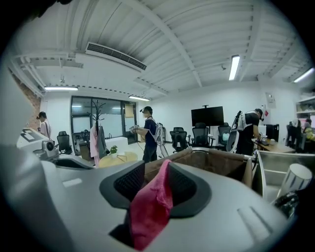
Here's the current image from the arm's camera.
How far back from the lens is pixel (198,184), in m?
0.049 m.
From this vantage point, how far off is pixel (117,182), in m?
Pixel (117,182) sits about 0.052 m away.
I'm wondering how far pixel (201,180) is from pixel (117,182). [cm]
Just about 7.7 cm.
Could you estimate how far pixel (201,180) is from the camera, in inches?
Estimated at 2.1 in.
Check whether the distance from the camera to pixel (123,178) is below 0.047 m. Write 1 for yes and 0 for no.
0
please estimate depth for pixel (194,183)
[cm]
It's about 5.2 cm away.
